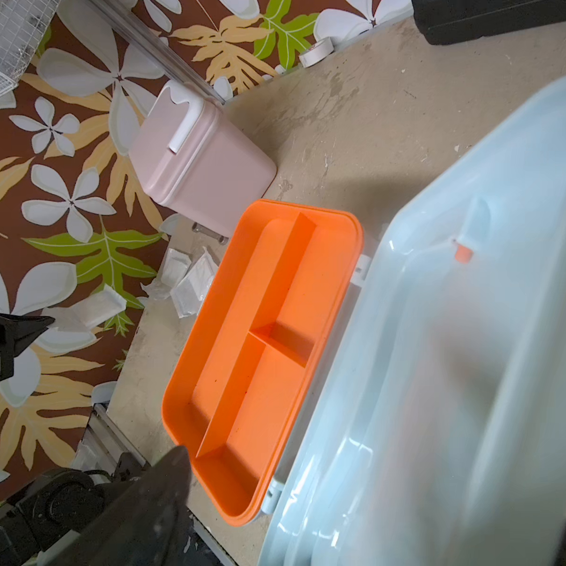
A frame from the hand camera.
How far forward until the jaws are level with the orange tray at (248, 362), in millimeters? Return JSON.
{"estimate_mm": 156}

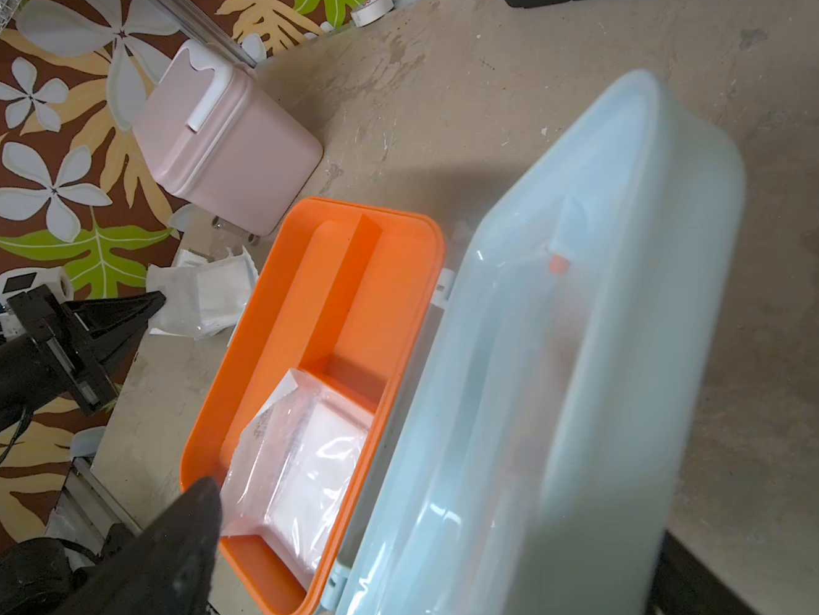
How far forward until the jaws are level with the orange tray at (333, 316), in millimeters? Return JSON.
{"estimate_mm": 193}

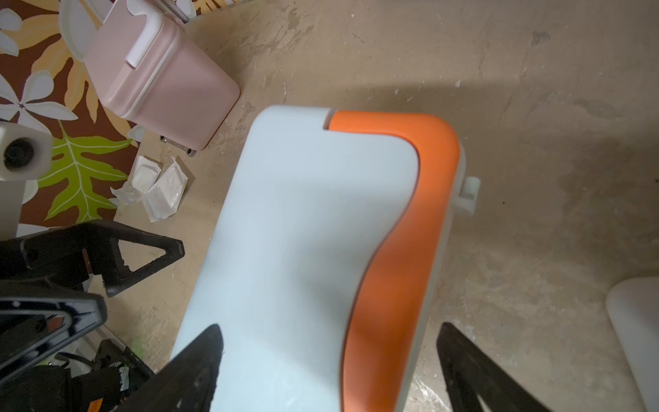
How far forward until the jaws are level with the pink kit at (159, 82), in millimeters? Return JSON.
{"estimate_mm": 322}

